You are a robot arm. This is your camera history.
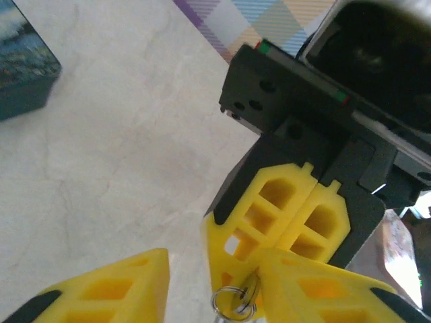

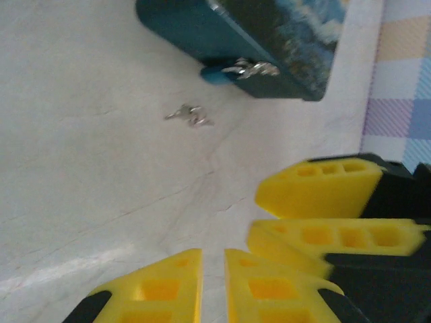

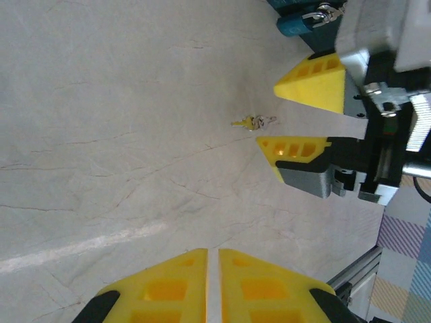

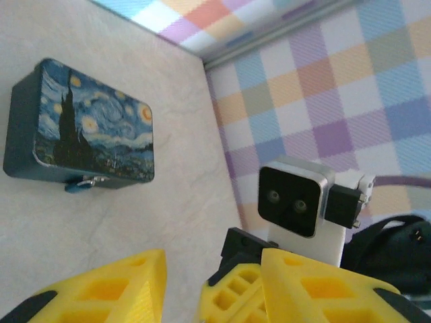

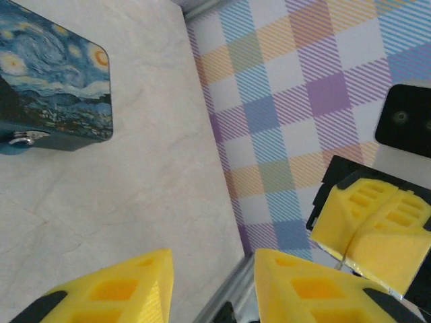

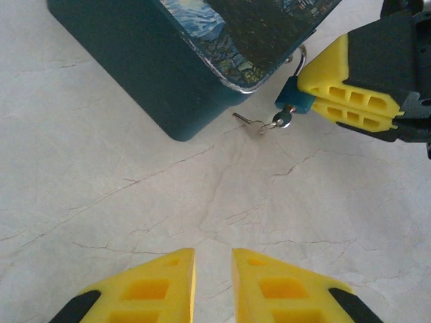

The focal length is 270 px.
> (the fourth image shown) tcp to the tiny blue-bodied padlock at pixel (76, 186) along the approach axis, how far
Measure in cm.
about 23.0 cm
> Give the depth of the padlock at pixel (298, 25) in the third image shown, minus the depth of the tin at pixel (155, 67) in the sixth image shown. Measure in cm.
10.1 cm
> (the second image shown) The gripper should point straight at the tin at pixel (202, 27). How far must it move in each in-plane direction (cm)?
0.6 cm to the left / 7.6 cm up
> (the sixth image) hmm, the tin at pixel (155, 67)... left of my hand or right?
left
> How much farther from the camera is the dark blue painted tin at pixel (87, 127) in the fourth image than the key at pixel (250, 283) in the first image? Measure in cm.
22.7 cm
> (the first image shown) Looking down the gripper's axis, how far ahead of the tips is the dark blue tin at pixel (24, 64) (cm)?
about 20.9 cm
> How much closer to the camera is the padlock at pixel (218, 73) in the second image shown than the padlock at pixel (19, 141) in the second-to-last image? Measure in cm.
5.4 cm
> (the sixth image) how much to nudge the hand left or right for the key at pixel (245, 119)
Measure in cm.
2.6 cm to the right
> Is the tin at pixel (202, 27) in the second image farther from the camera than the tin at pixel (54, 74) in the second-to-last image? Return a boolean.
false
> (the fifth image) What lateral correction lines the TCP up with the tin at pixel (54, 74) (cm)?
17.0 cm to the left
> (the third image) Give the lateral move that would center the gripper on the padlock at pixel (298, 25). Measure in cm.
7.8 cm to the right
